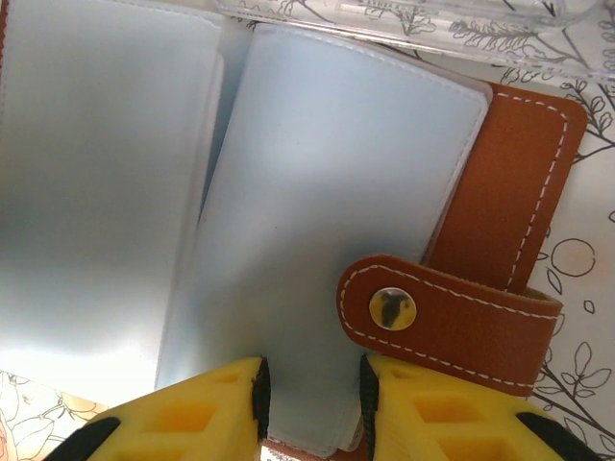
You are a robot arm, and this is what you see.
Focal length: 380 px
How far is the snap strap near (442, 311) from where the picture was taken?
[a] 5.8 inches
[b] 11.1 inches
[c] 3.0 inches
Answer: c
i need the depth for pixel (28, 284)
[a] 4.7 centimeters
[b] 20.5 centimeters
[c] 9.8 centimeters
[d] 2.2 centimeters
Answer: c
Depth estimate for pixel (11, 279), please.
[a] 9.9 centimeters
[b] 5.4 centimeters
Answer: a
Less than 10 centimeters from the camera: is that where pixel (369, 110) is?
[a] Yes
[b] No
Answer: a
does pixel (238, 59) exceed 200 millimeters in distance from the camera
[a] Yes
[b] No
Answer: b
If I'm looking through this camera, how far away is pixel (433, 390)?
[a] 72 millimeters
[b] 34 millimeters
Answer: a
